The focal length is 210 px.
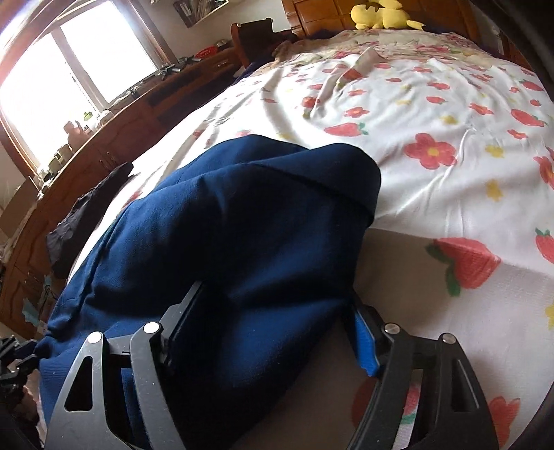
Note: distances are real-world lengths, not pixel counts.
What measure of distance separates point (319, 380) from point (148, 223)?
12.5cm

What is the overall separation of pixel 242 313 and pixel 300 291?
3.0cm

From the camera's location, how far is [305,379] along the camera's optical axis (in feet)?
0.276

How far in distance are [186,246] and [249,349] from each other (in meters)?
0.058

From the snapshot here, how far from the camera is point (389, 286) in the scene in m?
0.096

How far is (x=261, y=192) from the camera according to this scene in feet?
0.331

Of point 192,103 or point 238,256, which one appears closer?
point 238,256

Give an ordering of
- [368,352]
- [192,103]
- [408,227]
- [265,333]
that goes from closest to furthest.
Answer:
[368,352], [265,333], [408,227], [192,103]

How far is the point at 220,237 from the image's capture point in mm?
101

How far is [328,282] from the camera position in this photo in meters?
0.087

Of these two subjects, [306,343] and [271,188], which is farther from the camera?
[271,188]

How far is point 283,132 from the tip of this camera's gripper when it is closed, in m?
0.201

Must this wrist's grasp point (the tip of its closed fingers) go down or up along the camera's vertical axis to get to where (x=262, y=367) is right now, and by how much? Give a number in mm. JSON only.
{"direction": "down", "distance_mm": 19}

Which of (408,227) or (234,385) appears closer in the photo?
(234,385)

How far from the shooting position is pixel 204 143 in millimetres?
340

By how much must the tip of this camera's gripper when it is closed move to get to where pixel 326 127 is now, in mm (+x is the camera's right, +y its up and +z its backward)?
(63, 160, -97)

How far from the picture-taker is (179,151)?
1.179 feet

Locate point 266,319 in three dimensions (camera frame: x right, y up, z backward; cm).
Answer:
(-0.3, -4.0, -9.0)

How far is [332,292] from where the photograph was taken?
0.088 meters

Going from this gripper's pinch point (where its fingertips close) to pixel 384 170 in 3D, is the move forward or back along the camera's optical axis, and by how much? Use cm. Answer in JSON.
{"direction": "forward", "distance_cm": 2.2}

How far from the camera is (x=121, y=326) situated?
0.332 ft

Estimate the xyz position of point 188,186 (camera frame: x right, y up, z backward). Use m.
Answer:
(-0.045, 0.025, -0.109)

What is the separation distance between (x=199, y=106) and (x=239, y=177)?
137.1 cm

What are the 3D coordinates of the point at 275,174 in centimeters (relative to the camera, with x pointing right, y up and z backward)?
(0.2, 2.8, -10.2)

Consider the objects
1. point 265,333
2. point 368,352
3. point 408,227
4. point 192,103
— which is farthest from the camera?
point 192,103

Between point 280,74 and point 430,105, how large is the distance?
0.527m

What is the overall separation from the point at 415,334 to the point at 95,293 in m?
0.203
